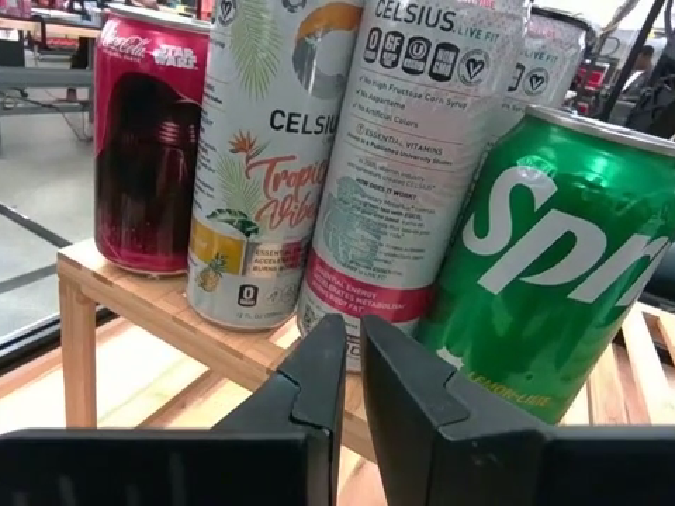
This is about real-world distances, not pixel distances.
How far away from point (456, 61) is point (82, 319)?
0.771 ft

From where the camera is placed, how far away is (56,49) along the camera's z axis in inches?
134.29

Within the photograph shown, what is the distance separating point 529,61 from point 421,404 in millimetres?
167

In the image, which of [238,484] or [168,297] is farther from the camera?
[168,297]

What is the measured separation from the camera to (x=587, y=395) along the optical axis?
23.5 centimetres

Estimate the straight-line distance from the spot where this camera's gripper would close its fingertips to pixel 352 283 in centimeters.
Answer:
7.5

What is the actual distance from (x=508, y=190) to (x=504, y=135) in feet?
0.089

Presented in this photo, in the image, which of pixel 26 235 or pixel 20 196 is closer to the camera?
pixel 26 235

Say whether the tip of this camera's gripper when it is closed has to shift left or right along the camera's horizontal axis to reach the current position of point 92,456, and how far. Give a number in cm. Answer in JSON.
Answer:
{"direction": "left", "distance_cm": 2.3}

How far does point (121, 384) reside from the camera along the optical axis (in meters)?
0.380

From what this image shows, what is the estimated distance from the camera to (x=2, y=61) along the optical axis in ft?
10.150

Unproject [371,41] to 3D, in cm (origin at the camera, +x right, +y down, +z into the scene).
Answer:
(1.1, -7.1, 15.4)

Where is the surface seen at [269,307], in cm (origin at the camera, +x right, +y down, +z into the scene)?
(-3.1, 2.5, 20.7)

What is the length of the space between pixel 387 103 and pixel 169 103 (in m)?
0.095

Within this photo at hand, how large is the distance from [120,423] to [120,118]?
0.827 ft

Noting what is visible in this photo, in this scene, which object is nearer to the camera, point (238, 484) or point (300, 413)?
point (238, 484)

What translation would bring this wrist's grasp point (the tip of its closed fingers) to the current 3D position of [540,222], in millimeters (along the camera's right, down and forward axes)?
(62, -30, 43)

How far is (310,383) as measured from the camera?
0.070 meters

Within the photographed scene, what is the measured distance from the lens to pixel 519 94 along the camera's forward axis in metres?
0.190

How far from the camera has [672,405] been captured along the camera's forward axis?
9.36 inches

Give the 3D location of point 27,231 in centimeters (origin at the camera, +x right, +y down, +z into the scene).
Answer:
(-153.2, -10.8, 215.7)

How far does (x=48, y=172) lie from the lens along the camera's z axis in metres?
2.842

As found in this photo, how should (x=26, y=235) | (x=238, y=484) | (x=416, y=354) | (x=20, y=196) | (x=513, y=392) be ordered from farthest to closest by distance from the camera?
(x=20, y=196)
(x=26, y=235)
(x=513, y=392)
(x=416, y=354)
(x=238, y=484)

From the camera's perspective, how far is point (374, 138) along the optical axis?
161mm

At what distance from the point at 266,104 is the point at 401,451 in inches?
5.09

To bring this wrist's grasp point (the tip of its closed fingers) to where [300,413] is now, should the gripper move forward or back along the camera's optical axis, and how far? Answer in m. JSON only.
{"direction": "back", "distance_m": 0.049}

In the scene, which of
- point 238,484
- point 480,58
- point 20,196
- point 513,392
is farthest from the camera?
point 20,196
